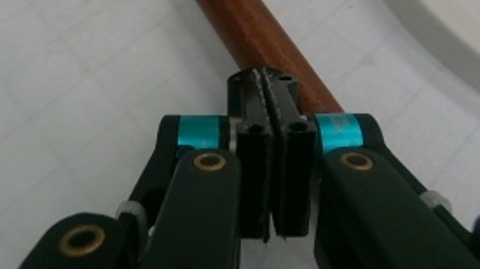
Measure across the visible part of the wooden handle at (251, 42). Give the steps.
Actual size ≈ 1.7 cm
Opposite edges: (233, 57), (278, 23)
Apparent size = √((278 - 233)² + (57 - 23)²) = 56 px
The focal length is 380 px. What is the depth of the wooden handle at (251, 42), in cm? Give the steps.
Depth = focal length · actual size / apparent size = 380 · 1.7 / 56 = 11.5 cm
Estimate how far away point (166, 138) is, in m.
0.078
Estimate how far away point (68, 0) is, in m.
0.139
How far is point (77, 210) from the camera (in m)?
0.107
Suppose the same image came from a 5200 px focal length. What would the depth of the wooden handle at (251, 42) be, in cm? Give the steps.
Depth = focal length · actual size / apparent size = 5200 · 1.7 / 56 = 157.9 cm
